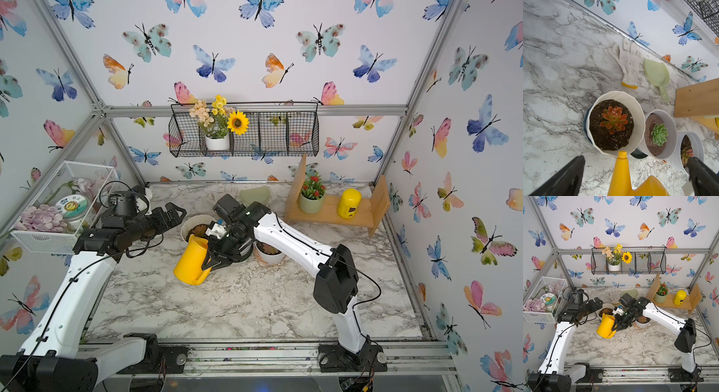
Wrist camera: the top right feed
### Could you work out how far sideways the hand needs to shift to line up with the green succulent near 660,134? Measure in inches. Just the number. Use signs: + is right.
2.7

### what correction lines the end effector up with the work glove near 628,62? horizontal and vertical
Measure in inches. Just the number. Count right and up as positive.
-1.1, 0.5

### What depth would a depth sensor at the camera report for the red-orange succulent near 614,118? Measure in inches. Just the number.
10.1

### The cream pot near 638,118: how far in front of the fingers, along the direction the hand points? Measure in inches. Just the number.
7.3

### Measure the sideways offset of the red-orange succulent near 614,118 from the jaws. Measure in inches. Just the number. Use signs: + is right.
-2.0

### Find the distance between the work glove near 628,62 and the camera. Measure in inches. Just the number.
17.8

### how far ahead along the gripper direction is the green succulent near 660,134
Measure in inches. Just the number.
7.0

